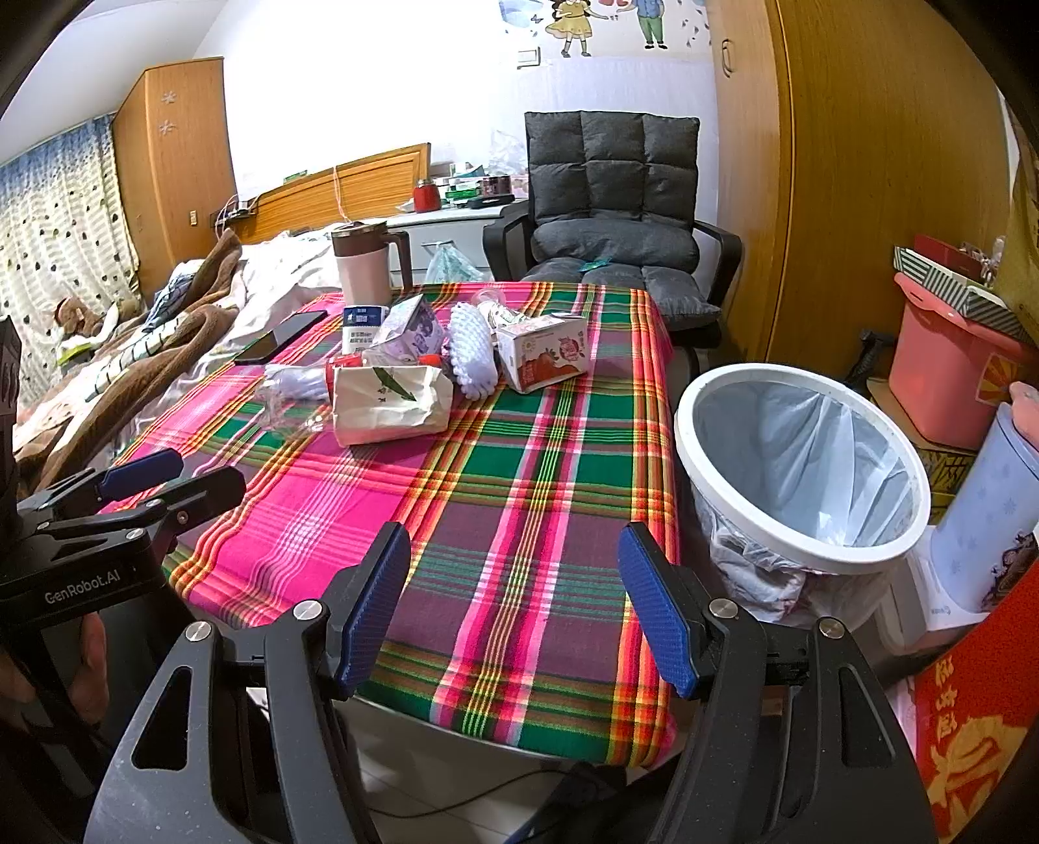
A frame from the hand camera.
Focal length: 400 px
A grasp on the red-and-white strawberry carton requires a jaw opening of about 3 inches.
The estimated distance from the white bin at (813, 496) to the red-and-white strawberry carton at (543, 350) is 13 inches.
